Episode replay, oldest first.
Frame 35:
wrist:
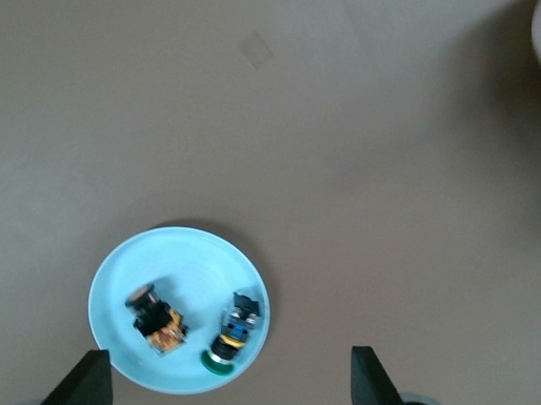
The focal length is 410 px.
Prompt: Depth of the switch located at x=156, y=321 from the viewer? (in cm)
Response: ~40.6 centimeters

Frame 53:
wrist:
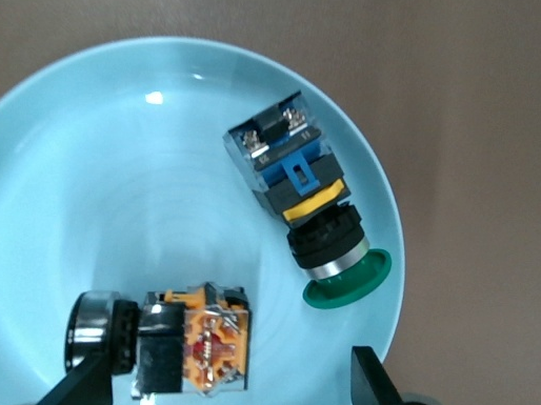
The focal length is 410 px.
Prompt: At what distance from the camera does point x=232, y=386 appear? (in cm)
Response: ~18.3 centimeters

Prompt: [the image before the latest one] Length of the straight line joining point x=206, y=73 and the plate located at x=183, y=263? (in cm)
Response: ~19.2 centimeters

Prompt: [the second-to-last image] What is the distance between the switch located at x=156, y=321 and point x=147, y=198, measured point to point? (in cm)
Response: ~12.4 centimeters

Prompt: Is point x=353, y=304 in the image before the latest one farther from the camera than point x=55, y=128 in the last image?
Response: yes

